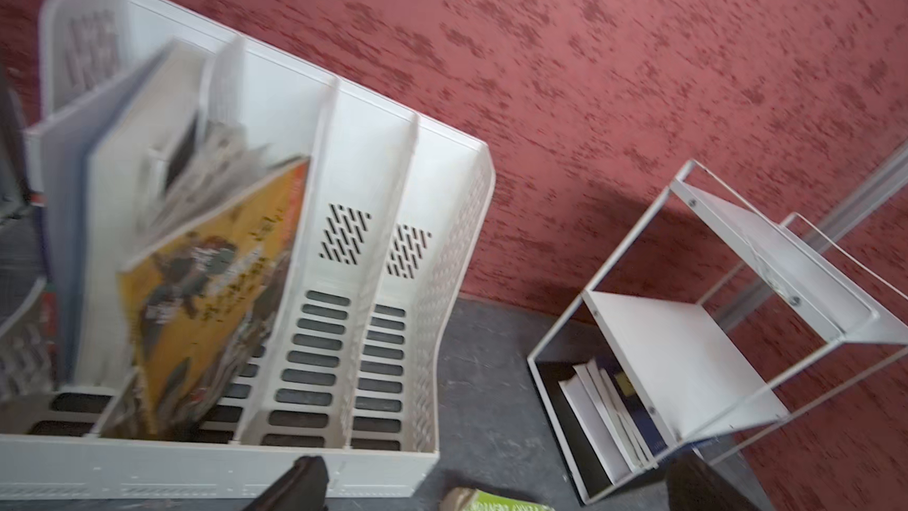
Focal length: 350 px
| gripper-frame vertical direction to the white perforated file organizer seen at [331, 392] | Down |
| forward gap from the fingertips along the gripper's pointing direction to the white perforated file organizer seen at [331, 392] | 24.0 cm |
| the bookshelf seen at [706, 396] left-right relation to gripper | Right |
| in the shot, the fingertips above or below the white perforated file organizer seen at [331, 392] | Below |
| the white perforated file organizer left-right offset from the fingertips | Left by 19.0 cm |
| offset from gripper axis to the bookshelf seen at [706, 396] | Right by 26.1 cm, then down by 24.4 cm |
